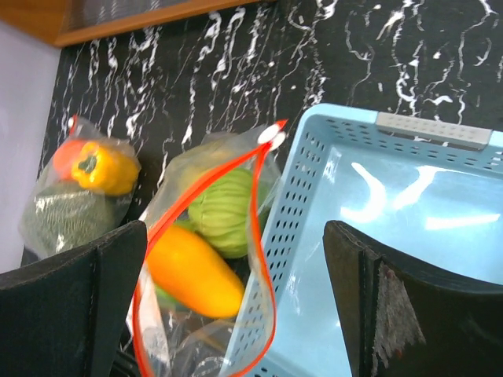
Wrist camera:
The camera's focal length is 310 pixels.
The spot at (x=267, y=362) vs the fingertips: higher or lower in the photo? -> lower
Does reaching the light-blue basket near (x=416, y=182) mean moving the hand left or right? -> right
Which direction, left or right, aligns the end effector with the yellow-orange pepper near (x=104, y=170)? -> left
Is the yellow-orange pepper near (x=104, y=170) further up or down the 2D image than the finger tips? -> up
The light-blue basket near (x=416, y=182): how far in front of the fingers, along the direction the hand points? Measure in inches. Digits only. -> 4.6
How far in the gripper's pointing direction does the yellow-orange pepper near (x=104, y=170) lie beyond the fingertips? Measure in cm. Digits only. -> 21.5
